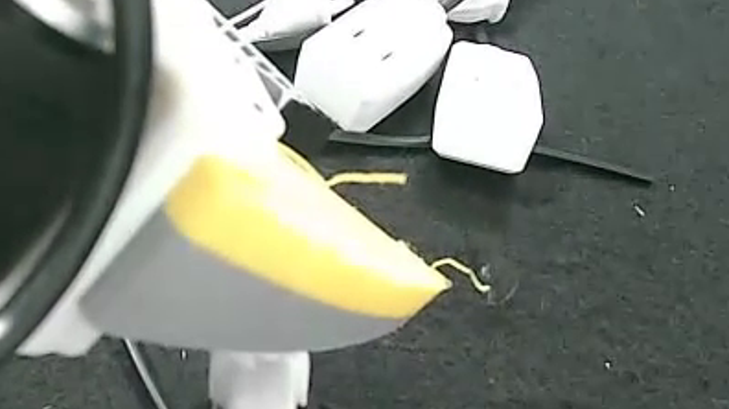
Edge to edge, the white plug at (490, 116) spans 3.3 cm.
